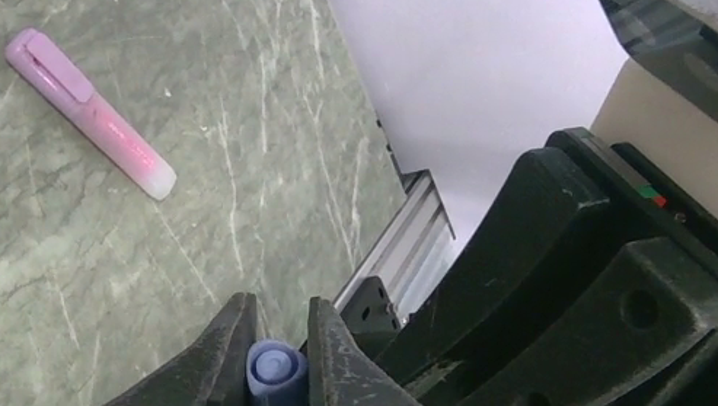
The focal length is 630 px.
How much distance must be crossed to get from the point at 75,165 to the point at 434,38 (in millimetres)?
421

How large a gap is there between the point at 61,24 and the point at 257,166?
172 millimetres

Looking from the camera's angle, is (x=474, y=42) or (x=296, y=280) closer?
(x=296, y=280)

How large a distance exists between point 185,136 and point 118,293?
0.395 ft

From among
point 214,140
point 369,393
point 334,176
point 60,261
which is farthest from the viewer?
point 334,176

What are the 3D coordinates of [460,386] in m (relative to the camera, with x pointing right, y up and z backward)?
(0.025, -0.045, -0.155)

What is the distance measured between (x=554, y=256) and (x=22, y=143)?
0.916 ft

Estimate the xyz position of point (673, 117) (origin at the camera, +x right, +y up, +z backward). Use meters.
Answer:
(0.067, 0.018, -0.141)

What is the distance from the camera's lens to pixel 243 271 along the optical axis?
1.438 feet

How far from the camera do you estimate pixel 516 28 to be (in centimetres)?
62.4

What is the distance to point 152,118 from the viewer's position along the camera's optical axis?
0.393 m

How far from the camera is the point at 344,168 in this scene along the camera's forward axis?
22.97 inches

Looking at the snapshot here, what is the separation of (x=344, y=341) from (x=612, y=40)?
22.28 inches

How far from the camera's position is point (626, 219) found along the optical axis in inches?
5.55

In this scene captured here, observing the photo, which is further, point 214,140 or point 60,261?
point 214,140

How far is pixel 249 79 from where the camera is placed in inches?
19.21

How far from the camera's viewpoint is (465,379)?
15.5 centimetres

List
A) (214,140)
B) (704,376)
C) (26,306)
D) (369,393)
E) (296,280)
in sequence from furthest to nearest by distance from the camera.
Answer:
(296,280)
(214,140)
(26,306)
(704,376)
(369,393)

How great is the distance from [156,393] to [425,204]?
0.641m

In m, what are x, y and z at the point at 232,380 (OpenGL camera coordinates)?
(-0.019, -0.027, -0.093)

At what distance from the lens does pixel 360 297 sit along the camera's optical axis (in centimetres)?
55.0

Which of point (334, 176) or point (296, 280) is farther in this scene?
point (334, 176)

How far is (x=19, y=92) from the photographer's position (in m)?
0.317
